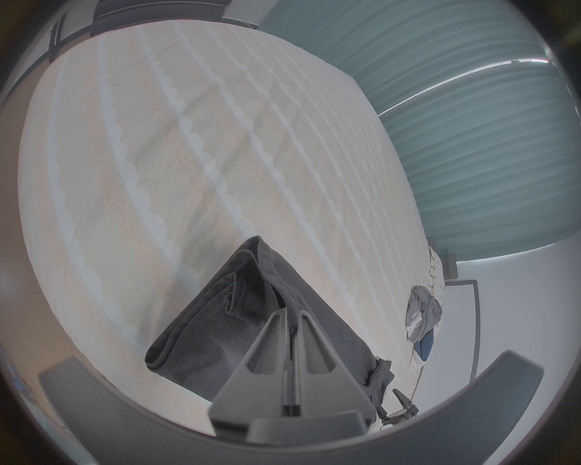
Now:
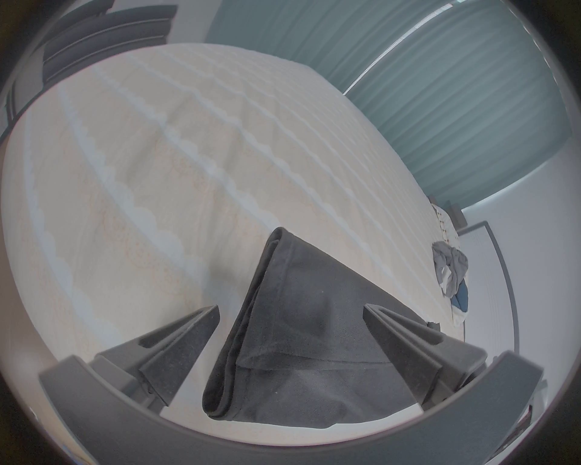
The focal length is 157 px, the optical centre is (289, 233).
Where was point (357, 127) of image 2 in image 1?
[377, 153]
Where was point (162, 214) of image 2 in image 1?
[157, 200]
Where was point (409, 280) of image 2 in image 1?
[372, 315]
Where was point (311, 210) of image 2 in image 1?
[290, 227]
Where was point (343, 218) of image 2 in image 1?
[320, 241]
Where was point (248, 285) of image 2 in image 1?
[210, 277]
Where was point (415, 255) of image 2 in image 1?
[389, 293]
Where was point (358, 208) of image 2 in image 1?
[341, 235]
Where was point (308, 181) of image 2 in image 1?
[298, 199]
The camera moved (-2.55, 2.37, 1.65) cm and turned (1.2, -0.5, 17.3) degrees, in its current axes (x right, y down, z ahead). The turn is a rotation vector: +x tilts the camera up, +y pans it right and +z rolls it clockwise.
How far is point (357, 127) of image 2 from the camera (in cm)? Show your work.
In image 1: (377, 153)
Lens distortion: too large to triangulate
Estimated depth ~ 52.2 cm
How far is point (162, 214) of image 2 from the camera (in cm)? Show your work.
In image 1: (157, 200)
Lens distortion: too large to triangulate
Estimated depth ~ 10.1 cm
